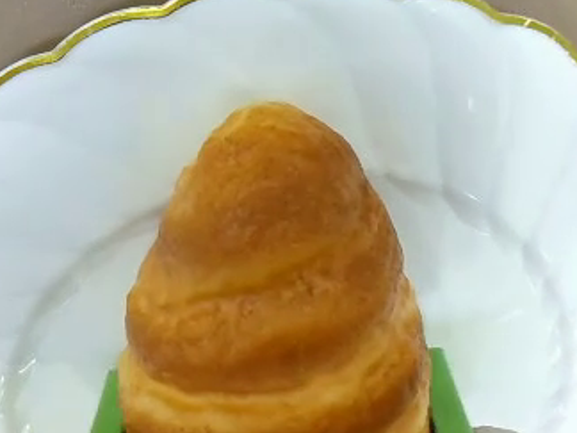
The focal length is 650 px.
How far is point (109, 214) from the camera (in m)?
0.12
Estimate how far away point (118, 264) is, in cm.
12.4
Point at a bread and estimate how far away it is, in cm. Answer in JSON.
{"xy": [275, 364], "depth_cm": 9.7}
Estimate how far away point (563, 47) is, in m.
0.10
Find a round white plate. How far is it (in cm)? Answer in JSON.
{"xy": [540, 200], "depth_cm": 12.0}
